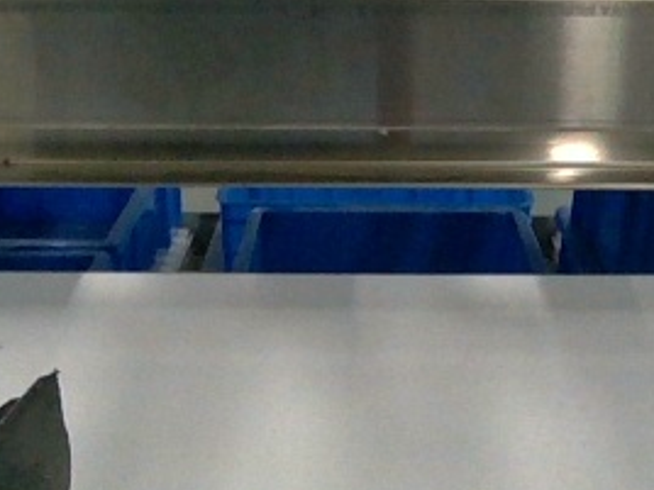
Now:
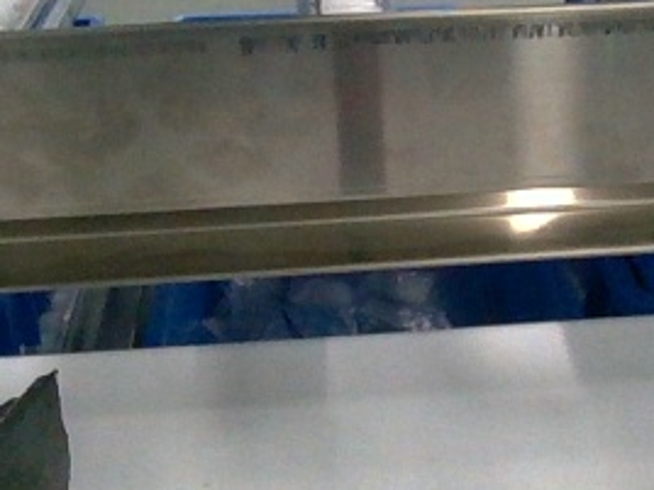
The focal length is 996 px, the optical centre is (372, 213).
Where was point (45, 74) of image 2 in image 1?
[184, 21]
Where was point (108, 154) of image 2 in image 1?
[218, 82]
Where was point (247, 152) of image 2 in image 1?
[310, 87]
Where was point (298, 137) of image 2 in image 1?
[345, 78]
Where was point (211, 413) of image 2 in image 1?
[267, 310]
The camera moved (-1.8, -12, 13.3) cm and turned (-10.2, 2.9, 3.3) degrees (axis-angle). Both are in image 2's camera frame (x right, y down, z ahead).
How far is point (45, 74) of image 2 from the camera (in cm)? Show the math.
Same point in image 1: (184, 21)
Lens distortion: small
With the camera's turn undone = (184, 21) rotated by (10.2, -2.9, -3.3) degrees = (103, -161)
Parallax in y = -161 − 74 = -235 px
Pixels from centre = -161 − 213 = -374 px
Depth = (focal length × move down − pixels from centre × move ahead) ÷ parallax = (996 × (-12) − (-374) × 13.3) ÷ (-235) = (-11952 − (-4974.2)) ÷ (-235) = -6977.8 ÷ (-235) = 29.7 cm
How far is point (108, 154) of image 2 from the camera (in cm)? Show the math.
Same point in image 1: (218, 82)
Lens distortion: small
With the camera's turn undone = (218, 82) rotated by (10.2, -2.9, -3.3) degrees = (146, -96)
Parallax in y = -96 − 154 = -250 px
Pixels from centre = -96 − 213 = -309 px
Depth = (focal length × move down − pixels from centre × move ahead) ÷ parallax = (996 × (-12) − (-309) × 13.3) ÷ (-250) = (-11952 − (-4109.7)) ÷ (-250) = -7842.3 ÷ (-250) = 31.4 cm
